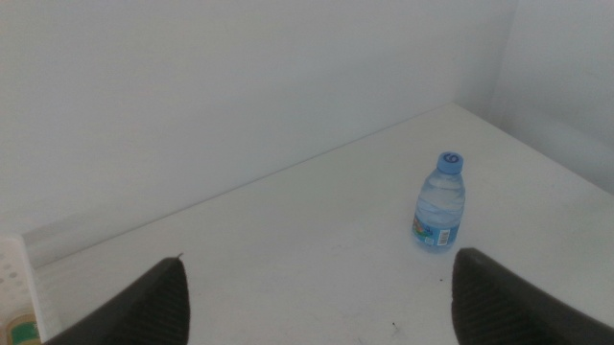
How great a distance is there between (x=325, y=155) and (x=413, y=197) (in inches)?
7.40

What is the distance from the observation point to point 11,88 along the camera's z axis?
0.508 metres

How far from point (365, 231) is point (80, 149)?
0.426 m

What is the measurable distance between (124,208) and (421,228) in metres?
0.460

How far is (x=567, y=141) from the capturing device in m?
0.915

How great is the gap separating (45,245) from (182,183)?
0.219 m

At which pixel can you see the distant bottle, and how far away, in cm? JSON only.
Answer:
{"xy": [440, 203], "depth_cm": 57.4}

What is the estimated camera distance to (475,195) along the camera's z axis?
2.345 ft

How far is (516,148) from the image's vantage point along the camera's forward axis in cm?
79.9

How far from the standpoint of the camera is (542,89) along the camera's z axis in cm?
92.7

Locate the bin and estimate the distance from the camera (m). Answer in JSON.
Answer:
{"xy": [14, 282], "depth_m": 0.537}

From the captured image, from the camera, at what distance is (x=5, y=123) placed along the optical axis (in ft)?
1.730

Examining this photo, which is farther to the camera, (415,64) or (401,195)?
(415,64)

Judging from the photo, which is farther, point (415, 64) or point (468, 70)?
point (468, 70)

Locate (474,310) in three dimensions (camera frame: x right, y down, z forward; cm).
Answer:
(4.0, 3.3, 10.4)

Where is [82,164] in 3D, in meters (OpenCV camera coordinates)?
(-0.315, -0.011, 0.612)

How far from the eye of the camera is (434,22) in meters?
0.808

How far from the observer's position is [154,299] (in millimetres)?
97

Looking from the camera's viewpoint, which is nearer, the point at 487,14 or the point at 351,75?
the point at 351,75
